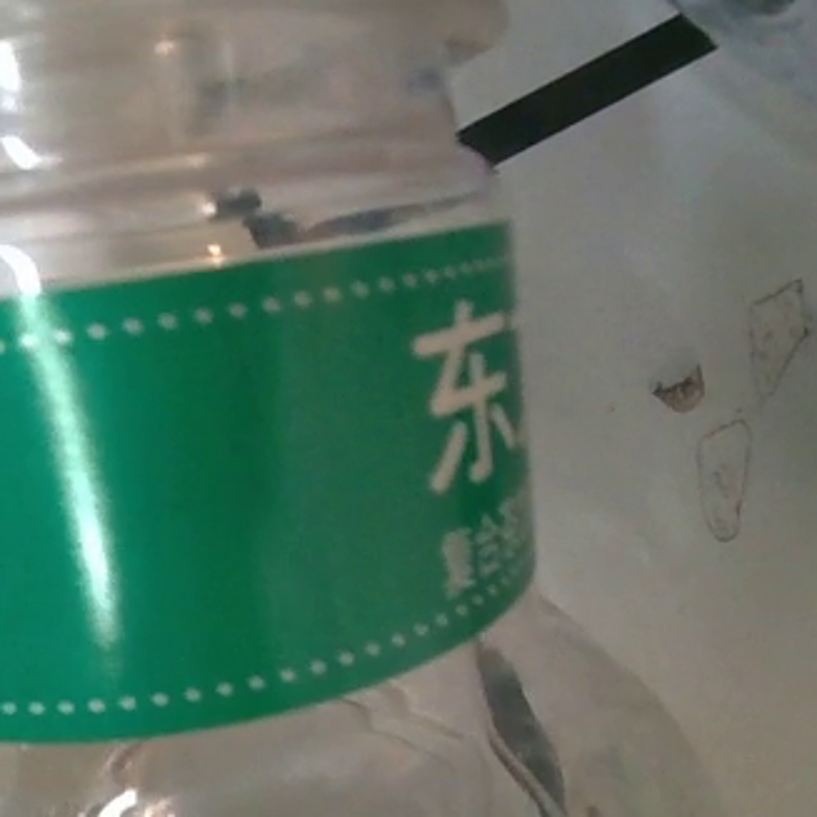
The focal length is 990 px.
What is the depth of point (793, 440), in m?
0.091
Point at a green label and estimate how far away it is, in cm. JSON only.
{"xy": [206, 498], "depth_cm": 6.4}
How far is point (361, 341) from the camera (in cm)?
6.7
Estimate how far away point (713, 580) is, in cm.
9.4
